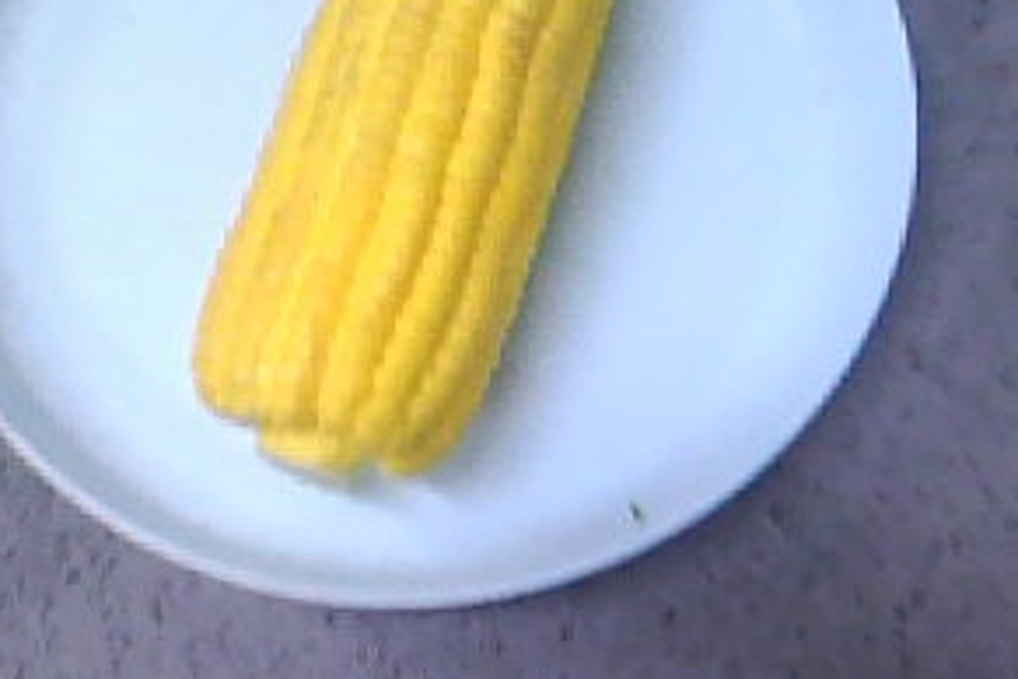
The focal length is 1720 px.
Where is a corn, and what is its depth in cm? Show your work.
Pixel: (383, 246)
Edge pixels: (322, 6), (577, 103)
Span in the image = sqrt((577 - 322)^2 + (103 - 6)^2) = 273 px
Physical span: about 4.7 cm
Distance = focal length * physical span / span in the image = 1720 * 4.7 / 273 = 29.6 cm
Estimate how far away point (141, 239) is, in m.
0.326
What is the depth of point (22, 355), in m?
0.315
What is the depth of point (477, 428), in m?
0.317
